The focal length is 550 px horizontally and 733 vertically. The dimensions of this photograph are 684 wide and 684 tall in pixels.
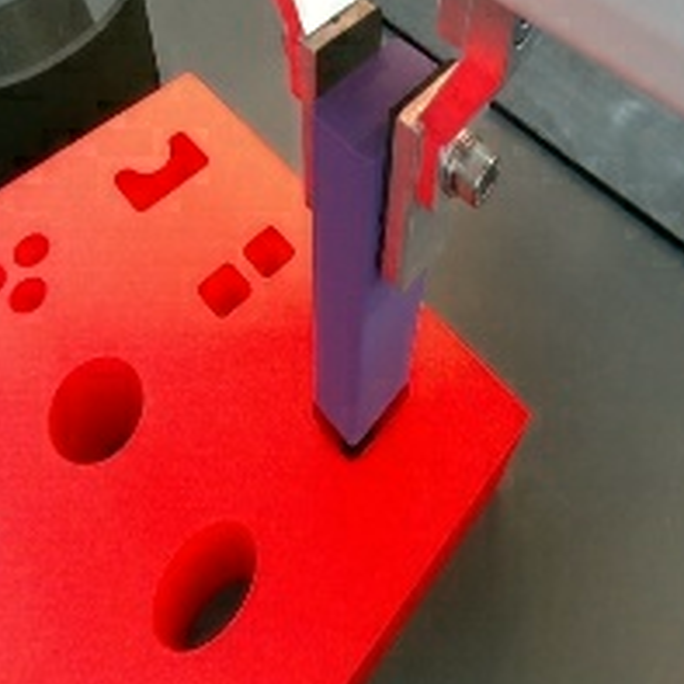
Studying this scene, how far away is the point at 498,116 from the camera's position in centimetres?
36.8

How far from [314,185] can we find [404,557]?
0.328 ft

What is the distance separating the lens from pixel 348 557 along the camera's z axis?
184 millimetres

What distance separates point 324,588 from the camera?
17.9cm

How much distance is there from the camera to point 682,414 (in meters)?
0.272

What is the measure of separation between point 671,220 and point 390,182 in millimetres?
266

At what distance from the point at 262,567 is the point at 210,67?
0.291 meters

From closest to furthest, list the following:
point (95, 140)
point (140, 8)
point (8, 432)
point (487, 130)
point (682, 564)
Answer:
point (8, 432) < point (682, 564) < point (95, 140) < point (140, 8) < point (487, 130)

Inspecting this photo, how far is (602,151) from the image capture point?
33.7cm

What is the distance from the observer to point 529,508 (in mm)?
247

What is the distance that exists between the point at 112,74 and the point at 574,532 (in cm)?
30.6

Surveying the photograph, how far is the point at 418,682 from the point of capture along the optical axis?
21.3cm

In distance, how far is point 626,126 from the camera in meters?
0.331

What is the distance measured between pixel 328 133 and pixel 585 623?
18.9 centimetres

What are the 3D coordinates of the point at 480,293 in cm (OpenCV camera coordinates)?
(7.6, -2.0, 30.0)

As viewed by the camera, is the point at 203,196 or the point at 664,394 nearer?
the point at 203,196

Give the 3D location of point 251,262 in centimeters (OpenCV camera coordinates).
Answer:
(-4.2, -2.8, 25.0)

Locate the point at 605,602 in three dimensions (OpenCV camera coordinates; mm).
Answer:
(111, 82, 230)

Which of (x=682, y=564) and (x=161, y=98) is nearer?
(x=682, y=564)

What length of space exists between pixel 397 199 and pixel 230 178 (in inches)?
6.09

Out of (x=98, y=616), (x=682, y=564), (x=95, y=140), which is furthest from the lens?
(x=95, y=140)

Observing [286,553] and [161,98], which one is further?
[161,98]

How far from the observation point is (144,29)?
0.315 meters
